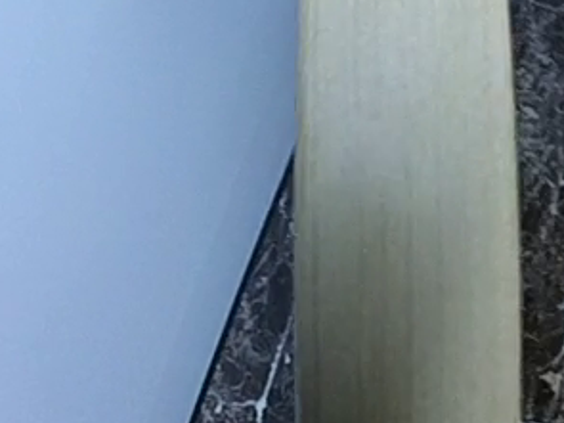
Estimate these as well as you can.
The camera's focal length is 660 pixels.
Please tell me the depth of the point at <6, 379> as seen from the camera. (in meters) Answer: About 0.593 m.
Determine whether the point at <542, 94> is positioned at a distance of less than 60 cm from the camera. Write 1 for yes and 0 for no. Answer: 1
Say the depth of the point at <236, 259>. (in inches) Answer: About 27.5 in.
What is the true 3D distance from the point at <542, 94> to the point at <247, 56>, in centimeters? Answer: About 29.6 cm.
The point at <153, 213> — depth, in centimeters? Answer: About 63.2 cm.
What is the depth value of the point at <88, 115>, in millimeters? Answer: About 569 mm.
